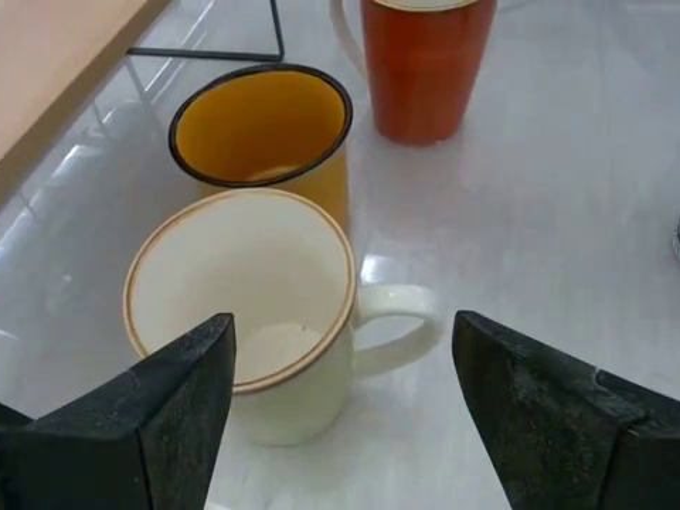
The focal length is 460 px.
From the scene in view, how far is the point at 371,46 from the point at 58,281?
294 millimetres

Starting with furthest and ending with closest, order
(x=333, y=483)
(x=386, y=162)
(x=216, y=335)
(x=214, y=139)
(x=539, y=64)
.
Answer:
(x=539, y=64)
(x=386, y=162)
(x=214, y=139)
(x=333, y=483)
(x=216, y=335)

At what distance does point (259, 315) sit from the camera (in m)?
0.176

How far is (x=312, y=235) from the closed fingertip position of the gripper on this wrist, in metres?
0.090

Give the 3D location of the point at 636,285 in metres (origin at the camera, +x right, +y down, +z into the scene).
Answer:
(0.190, 0.020, 0.309)

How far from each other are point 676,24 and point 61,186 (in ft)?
2.006

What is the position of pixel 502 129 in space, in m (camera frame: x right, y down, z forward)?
(0.137, -0.107, 0.403)

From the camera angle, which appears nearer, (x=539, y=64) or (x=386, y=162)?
(x=386, y=162)

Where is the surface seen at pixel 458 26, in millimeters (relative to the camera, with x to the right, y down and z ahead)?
(76, -148, 304)

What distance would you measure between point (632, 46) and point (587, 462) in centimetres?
51.8

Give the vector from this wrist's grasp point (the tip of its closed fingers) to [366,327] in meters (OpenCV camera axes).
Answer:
(0.015, 0.027, 0.190)

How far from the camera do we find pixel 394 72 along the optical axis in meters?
0.336

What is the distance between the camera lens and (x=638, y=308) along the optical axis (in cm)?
29.9

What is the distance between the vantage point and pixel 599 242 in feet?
1.081

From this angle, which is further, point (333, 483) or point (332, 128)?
point (332, 128)

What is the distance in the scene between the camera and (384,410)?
0.269 metres

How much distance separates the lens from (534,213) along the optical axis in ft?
1.142

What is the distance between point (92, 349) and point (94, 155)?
0.214 metres

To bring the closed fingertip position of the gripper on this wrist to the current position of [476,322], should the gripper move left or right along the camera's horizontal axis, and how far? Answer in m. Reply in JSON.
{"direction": "right", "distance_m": 0.028}

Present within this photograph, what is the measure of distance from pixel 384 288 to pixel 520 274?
15.9 centimetres

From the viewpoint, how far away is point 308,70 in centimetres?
30.1

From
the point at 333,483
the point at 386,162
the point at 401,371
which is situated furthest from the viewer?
the point at 386,162

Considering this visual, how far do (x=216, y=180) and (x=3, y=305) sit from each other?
21.9cm

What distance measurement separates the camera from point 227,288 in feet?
0.596

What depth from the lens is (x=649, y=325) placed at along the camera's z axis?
29.2 centimetres

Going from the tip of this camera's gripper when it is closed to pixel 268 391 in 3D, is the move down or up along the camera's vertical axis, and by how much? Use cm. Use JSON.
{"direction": "down", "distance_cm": 2.8}
